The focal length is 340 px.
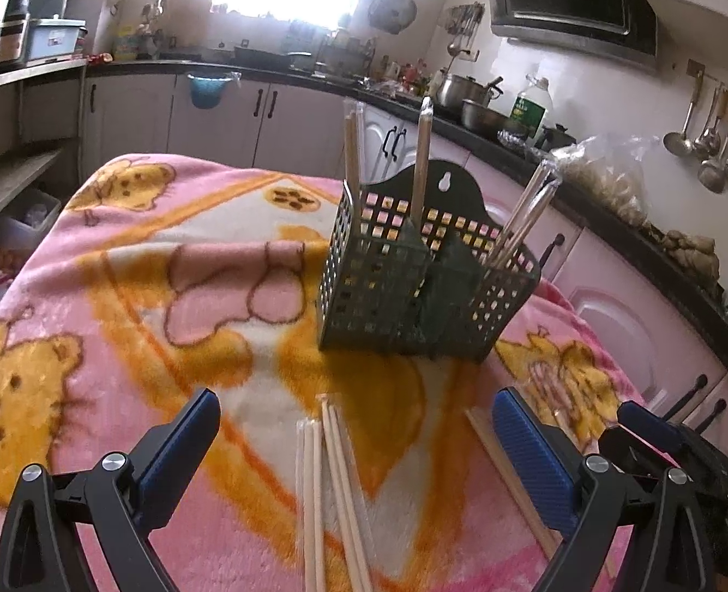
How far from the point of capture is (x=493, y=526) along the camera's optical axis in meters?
0.185

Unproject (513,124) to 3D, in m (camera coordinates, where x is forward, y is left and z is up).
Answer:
(0.894, -0.477, 0.545)

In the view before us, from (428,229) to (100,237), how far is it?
1.167 feet

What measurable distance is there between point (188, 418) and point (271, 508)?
115 mm

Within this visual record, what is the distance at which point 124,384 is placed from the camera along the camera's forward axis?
185 millimetres

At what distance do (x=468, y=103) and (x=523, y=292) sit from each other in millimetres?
917

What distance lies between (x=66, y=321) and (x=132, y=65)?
1359mm

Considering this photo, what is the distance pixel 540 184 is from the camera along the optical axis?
0.283m

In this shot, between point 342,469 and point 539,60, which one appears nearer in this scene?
point 342,469

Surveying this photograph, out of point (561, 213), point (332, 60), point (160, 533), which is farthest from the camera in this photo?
point (332, 60)

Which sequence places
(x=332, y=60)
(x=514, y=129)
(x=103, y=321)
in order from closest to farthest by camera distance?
(x=103, y=321) < (x=514, y=129) < (x=332, y=60)

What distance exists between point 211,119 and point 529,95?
4.260ft

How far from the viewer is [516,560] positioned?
163 millimetres

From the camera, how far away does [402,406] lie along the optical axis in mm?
255

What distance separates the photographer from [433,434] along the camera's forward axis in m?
0.241

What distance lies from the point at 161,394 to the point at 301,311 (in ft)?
0.491

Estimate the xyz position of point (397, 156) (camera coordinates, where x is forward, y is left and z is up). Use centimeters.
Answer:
(112.9, -12.3, 49.6)

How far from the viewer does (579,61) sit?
89.7 cm

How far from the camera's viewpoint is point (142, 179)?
1.335ft

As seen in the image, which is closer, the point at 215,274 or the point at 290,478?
the point at 290,478

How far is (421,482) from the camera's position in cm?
20.4

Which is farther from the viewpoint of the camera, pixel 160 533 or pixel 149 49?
pixel 149 49

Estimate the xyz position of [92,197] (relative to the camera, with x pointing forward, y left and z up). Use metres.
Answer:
(0.340, 0.375, 0.140)
